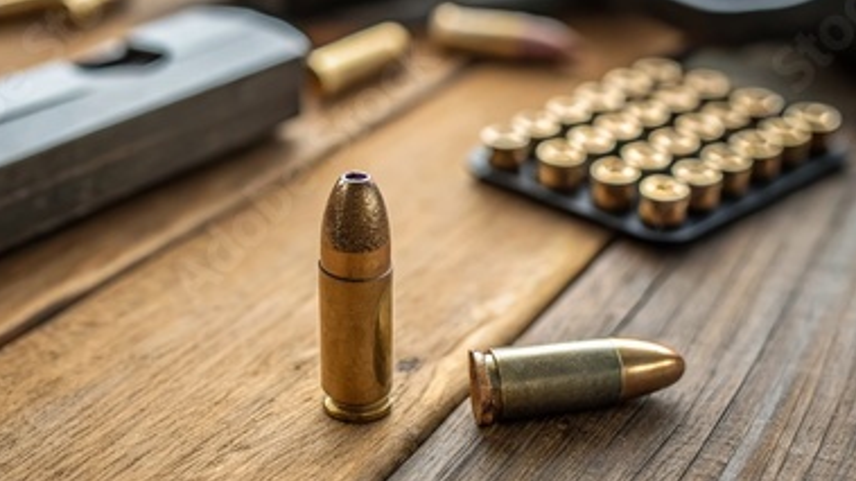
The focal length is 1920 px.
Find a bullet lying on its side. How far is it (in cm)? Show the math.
Pixel: (565, 378)
Edge pixels: (470, 389), (683, 362)
Size in pixels = sqrt((683 - 470)^2 + (389 - 362)^2) = 215 px
Real size: about 2.6 cm
Distance = focal length * real size / size in pixels = 1920 * 2.6 / 215 = 23.2 cm
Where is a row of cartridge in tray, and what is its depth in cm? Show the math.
Pixel: (656, 143)
Edge pixels: (479, 156), (836, 129)
Size in pixels = sqrt((836 - 479)^2 + (156 - 129)^2) = 358 px
Real size: about 5.6 cm
Distance = focal length * real size / size in pixels = 1920 * 5.6 / 358 = 30.0 cm
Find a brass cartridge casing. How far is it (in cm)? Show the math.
Pixel: (355, 301)
Edge pixels: (355, 172), (357, 421)
Size in pixels = sqrt((357 - 355)^2 + (421 - 172)^2) = 249 px
Real size: about 3.0 cm
Distance = focal length * real size / size in pixels = 1920 * 3.0 / 249 = 23.1 cm
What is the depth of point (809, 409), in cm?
24.1
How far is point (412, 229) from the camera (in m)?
0.286
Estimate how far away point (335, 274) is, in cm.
23.1
